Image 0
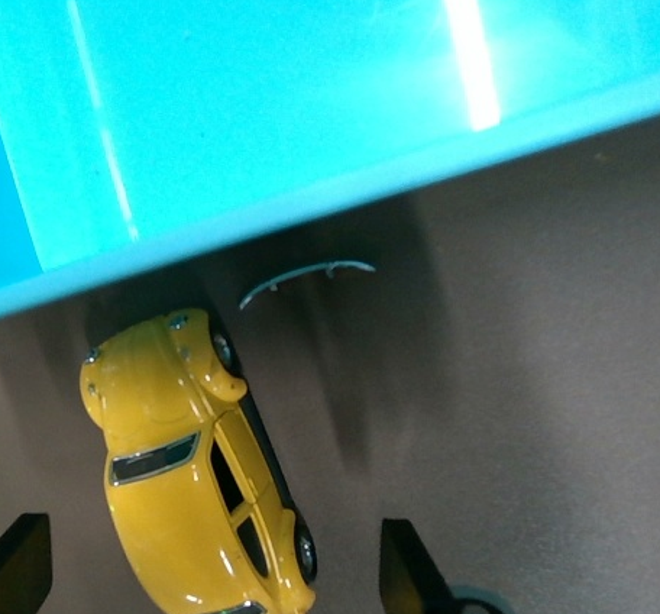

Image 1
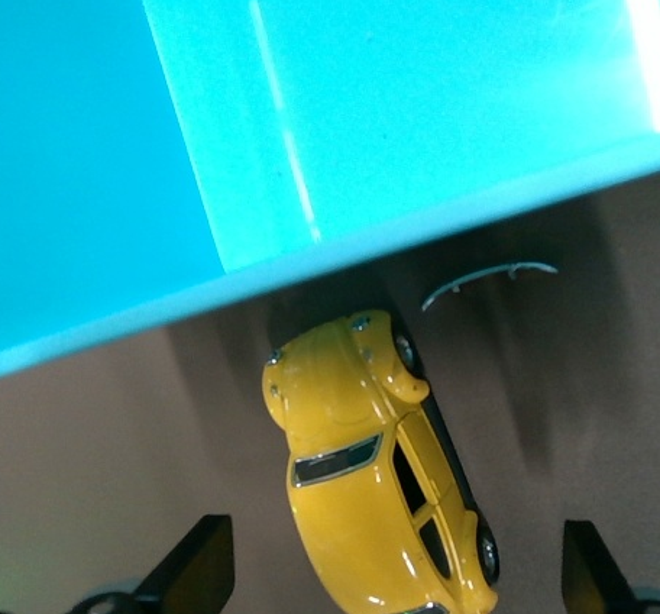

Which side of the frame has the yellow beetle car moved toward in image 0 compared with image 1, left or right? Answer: Left.
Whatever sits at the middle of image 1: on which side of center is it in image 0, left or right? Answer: Left.
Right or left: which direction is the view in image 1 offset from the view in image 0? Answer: Left.
